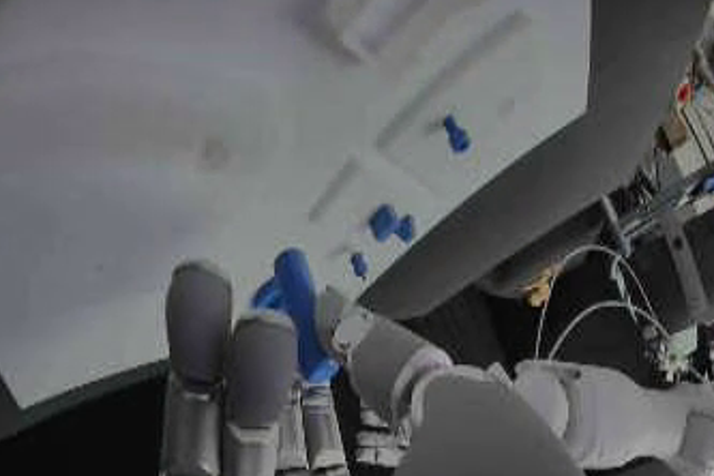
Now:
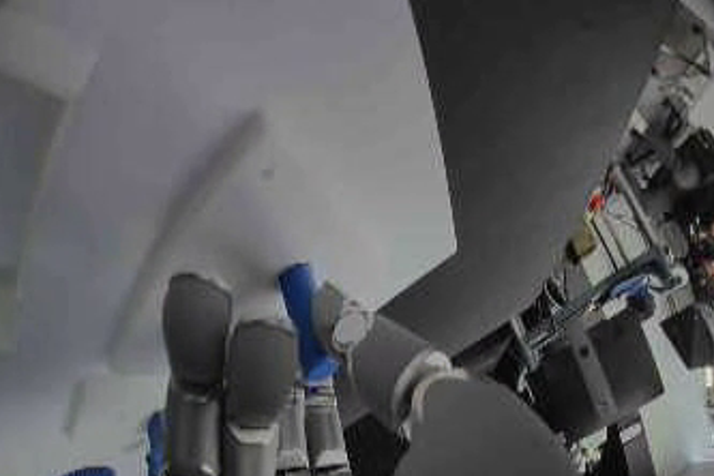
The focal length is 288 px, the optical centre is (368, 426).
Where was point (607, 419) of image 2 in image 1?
[699, 316]
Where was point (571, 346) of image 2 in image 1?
[664, 236]
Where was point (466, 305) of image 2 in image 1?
[579, 167]
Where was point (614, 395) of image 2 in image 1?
[706, 292]
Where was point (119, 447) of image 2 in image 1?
[331, 247]
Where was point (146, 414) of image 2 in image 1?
[371, 211]
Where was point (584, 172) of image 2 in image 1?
[671, 65]
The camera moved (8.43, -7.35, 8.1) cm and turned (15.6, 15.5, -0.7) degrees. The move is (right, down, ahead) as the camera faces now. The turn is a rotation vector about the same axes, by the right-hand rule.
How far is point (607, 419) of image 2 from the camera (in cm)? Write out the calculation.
Match in image 1: (699, 316)
Lens distortion: too large to triangulate
Estimated depth ≈ 88.5 cm
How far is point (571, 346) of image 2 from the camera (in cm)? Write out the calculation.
Match in image 1: (664, 236)
Lens distortion: too large to triangulate
Estimated depth ≈ 94.6 cm
